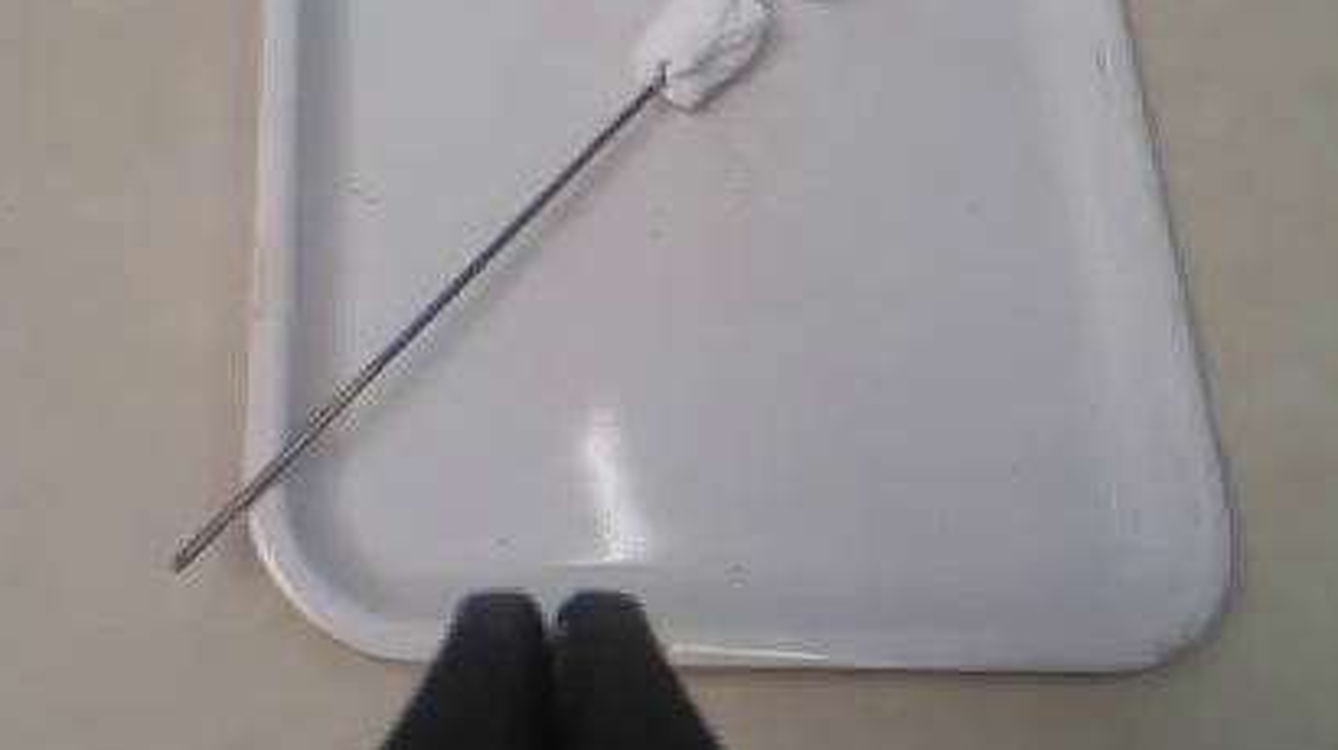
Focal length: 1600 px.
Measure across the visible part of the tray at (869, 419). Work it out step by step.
Physical size: about 20.2 cm
Opposite edges: (262, 110), (1149, 129)
Size in pixels = sqrt((1149 - 262)^2 + (129 - 110)^2) = 887 px
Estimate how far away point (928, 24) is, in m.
0.375
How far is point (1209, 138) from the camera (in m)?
0.385
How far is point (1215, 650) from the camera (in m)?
0.327
